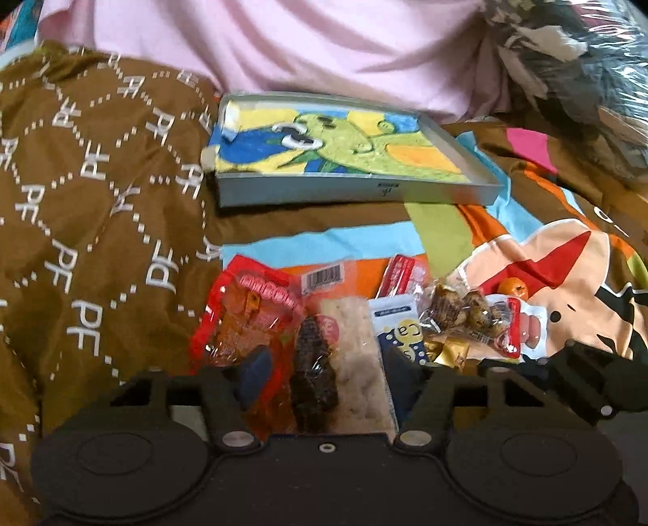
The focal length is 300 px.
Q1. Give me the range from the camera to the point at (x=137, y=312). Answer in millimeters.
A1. 161 mm.

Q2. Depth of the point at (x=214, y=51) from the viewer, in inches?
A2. 13.0 in.

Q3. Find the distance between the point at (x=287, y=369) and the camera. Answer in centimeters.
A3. 17.3 cm.

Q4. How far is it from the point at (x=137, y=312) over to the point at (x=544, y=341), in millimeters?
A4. 350 mm.

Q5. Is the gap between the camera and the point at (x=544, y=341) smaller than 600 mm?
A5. Yep.

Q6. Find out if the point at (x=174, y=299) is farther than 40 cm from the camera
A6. Nope.

